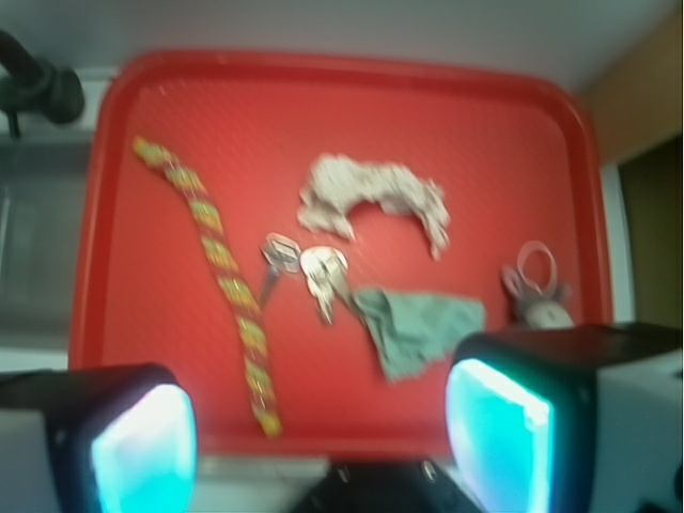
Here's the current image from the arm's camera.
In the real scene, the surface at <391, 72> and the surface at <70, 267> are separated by 29.0cm, point to point.
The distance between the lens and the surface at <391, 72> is 27.5cm.
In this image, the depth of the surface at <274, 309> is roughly 25.5cm.
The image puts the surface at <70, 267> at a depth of 25.3cm.
